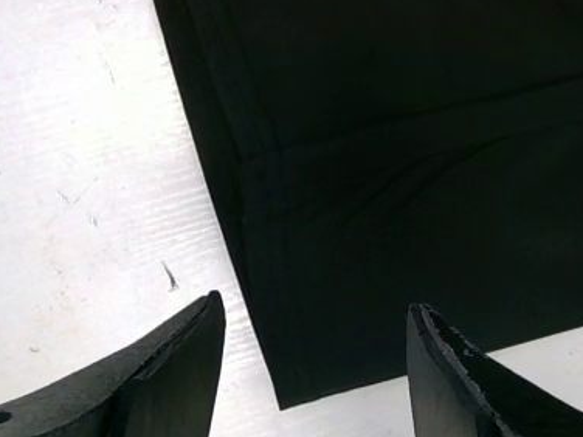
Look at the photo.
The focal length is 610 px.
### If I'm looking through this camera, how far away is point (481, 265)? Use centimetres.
27.0

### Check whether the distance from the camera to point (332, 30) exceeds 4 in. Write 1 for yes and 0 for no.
1

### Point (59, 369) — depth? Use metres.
0.279

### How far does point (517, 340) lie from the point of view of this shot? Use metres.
0.278

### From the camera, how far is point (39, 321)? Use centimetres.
27.5

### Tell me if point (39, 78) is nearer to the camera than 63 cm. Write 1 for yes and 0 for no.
1

